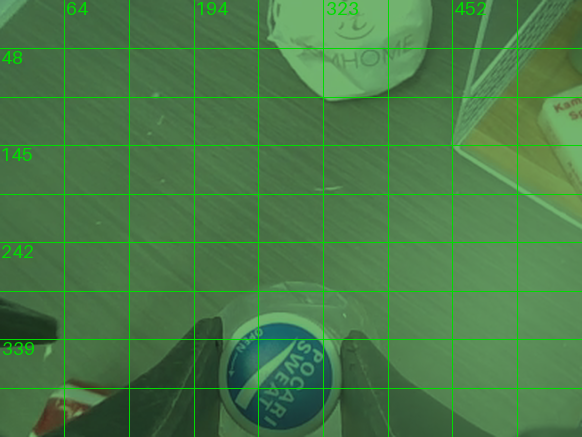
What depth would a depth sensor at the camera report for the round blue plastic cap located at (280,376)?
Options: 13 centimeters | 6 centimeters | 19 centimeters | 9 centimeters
13 centimeters
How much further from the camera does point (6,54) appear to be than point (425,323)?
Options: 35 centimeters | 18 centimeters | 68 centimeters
18 centimeters
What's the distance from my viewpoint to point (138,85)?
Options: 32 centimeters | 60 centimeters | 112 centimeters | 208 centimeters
60 centimeters
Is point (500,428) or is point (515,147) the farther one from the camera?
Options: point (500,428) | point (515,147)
point (515,147)
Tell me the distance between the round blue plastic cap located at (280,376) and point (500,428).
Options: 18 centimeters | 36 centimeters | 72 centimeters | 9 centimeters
36 centimeters
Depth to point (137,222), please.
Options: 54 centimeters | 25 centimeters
54 centimeters
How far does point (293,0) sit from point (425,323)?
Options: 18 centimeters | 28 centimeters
28 centimeters
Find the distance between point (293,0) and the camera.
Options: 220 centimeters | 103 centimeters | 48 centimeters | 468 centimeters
48 centimeters
